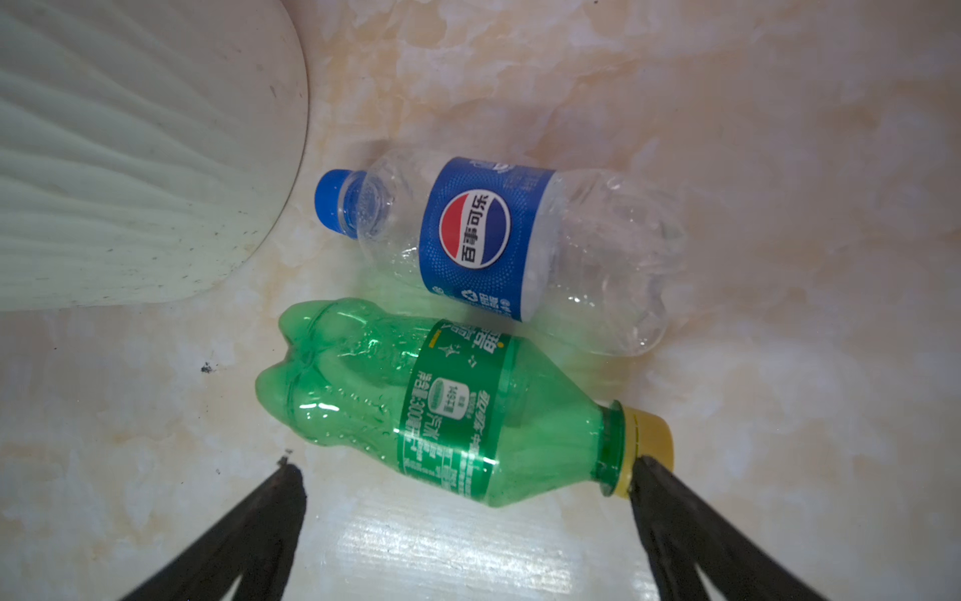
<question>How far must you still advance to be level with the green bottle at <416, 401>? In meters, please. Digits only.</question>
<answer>0.027</answer>
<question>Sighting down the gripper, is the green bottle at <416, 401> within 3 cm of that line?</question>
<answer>Yes.</answer>
